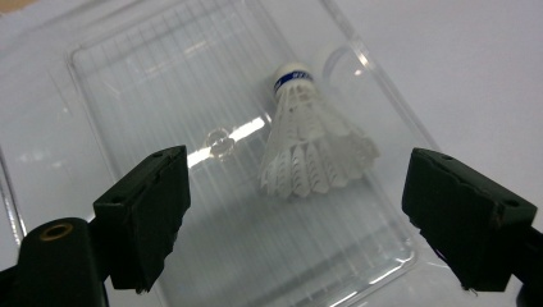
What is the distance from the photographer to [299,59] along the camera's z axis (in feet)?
0.653

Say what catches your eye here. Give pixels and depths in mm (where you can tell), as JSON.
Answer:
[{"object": "shuttlecock", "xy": [314, 145]}, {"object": "tray", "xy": [128, 96], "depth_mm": 203}]

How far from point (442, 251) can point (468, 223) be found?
0.050 feet

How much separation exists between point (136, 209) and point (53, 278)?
0.82 inches

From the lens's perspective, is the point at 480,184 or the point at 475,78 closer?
the point at 480,184

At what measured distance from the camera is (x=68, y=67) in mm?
211

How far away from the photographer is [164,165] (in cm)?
8.6

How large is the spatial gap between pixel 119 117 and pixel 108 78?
3.3cm

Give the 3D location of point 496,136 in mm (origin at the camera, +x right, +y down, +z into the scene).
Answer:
(146, -11, 179)

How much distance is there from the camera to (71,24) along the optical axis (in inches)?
8.59

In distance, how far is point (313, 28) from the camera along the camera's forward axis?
20.4 centimetres

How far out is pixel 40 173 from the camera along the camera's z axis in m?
0.194

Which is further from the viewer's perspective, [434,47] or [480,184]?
[434,47]

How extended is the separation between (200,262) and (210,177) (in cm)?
5.4

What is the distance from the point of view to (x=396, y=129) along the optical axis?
0.184 meters

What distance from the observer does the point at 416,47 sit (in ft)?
0.643

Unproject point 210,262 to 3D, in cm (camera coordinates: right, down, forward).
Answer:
(-3.8, 6.8, 17.3)

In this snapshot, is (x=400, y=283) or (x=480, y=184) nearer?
(x=480, y=184)
